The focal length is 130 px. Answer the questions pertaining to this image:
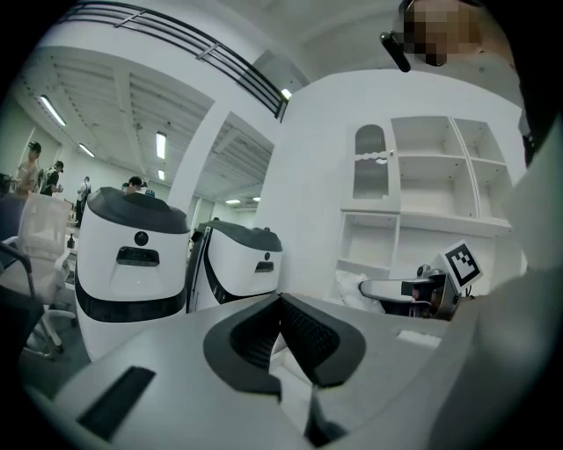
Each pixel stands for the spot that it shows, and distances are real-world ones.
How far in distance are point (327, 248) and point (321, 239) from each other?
8.6 cm

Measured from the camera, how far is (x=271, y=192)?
156.8cm

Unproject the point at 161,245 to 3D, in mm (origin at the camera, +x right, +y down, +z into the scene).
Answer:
(-487, 83, 431)

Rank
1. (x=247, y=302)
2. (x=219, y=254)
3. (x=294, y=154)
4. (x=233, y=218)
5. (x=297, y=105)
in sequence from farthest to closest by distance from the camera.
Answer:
(x=233, y=218) → (x=297, y=105) → (x=294, y=154) → (x=219, y=254) → (x=247, y=302)

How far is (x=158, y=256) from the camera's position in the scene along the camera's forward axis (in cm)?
42.2

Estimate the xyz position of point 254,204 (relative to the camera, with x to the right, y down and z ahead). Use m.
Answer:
(-1.010, -0.812, 4.998)

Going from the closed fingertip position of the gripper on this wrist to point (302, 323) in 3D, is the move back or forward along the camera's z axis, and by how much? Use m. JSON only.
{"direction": "back", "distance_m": 0.034}

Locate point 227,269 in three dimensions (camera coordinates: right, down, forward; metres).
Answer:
(-0.300, 0.247, 0.695)

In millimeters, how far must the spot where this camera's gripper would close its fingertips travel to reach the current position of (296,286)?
1041

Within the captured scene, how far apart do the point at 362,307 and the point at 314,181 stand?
3.785 feet

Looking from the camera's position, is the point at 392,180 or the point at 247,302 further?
the point at 392,180

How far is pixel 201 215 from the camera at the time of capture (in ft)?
19.038

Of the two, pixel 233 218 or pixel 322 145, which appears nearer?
pixel 322 145

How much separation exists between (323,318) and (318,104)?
2222 millimetres

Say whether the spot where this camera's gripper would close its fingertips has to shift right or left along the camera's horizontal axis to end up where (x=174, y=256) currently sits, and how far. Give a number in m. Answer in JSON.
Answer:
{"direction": "left", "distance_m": 0.483}

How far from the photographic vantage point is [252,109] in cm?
145.7

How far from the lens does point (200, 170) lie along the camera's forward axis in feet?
3.759

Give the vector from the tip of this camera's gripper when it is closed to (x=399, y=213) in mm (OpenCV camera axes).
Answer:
(536, -110, 379)

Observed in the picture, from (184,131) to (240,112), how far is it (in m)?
1.549

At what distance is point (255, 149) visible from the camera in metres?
2.337

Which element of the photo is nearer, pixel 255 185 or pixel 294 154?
pixel 294 154

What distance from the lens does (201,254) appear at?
80.4 centimetres

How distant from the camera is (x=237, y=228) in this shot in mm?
795

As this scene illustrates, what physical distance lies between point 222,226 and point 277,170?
3.667ft

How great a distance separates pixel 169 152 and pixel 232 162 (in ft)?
6.089

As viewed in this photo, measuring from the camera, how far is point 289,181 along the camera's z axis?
4.575 feet

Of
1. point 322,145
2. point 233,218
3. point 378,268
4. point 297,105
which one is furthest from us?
point 233,218
